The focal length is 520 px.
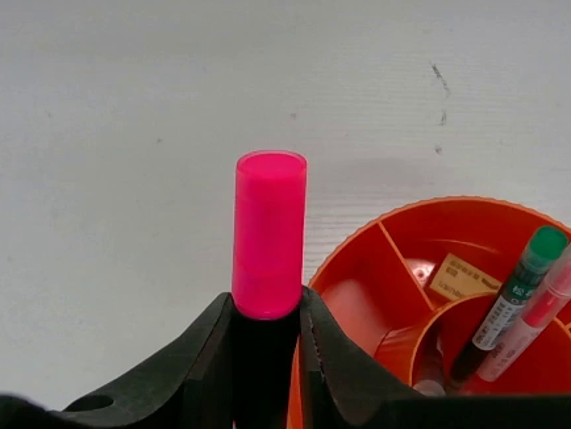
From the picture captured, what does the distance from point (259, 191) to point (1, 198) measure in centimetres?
27.4

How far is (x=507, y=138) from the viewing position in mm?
324

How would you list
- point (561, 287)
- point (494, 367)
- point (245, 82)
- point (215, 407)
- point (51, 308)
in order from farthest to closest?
point (245, 82) > point (51, 308) > point (494, 367) > point (561, 287) > point (215, 407)

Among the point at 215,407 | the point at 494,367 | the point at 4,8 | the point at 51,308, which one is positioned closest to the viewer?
the point at 215,407

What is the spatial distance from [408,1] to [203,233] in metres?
0.208

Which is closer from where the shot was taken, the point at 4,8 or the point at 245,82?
the point at 245,82

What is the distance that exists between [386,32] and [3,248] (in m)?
0.280

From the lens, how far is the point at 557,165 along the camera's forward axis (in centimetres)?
31.9

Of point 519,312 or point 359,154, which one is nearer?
point 519,312

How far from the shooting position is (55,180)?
1.074 feet

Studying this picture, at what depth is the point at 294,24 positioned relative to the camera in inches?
13.87

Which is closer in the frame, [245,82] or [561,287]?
[561,287]

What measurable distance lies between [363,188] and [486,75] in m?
0.112

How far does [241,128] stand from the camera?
1.091 ft

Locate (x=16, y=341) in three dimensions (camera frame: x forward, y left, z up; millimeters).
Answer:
(301, 158, -74)

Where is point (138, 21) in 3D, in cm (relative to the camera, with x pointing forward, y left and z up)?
(35.7, 10.0, 13.1)

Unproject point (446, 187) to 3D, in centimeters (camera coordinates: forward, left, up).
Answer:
(31.7, -9.8, 1.6)

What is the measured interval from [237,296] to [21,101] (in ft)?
0.947

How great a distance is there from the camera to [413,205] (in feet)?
0.710

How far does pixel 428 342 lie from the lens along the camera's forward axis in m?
0.203

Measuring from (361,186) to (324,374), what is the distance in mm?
241

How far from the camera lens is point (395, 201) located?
0.315 metres

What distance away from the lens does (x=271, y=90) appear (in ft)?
1.113
